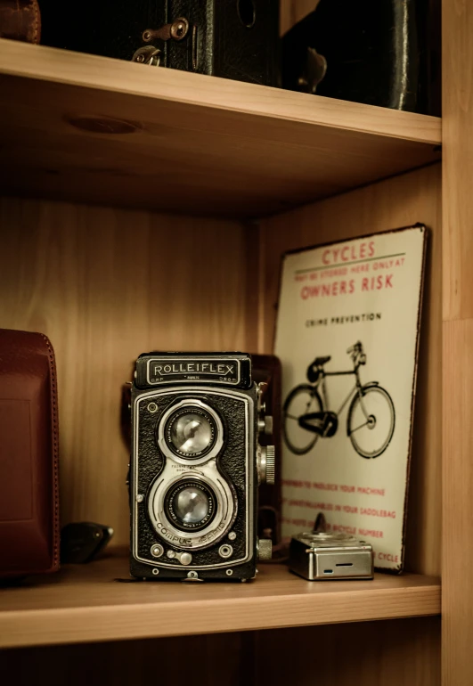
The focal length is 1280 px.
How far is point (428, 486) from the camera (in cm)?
81.0
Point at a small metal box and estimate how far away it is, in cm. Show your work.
Position in the image: (330, 557)
Endpoints: (289, 552), (372, 561)
Size in pixels = sqrt((372 - 289)^2 + (561 - 552)^2) = 83 px
True size: about 5.1 cm
Distance = focal length * true size / size in pixels = 1280 * 5.1 / 83 = 78.7 cm
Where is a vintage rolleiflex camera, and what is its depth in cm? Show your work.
Position in the image: (196, 467)
Endpoints: (196, 353), (196, 579)
Size in pixels = 579 - 353 = 226 px
True size: about 13.7 cm
Distance = focal length * true size / size in pixels = 1280 * 13.7 / 226 = 77.6 cm
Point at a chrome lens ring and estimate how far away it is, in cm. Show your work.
Position in the image: (210, 525)
Endpoints: (149, 515), (237, 508)
Size in pixels = sqrt((237 - 149)^2 + (515 - 508)^2) = 88 px
True size: about 5.3 cm
Distance = focal length * true size / size in pixels = 1280 * 5.3 / 88 = 77.1 cm
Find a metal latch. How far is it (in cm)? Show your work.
Position in the image: (167, 31)
Endpoints: (142, 37), (188, 26)
Size in pixels = sqrt((188 - 142)^2 + (37 - 26)^2) = 47 px
True size: about 2.8 cm
Distance = focal length * true size / size in pixels = 1280 * 2.8 / 47 = 76.3 cm
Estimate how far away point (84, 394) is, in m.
0.94
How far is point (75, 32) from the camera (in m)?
0.77
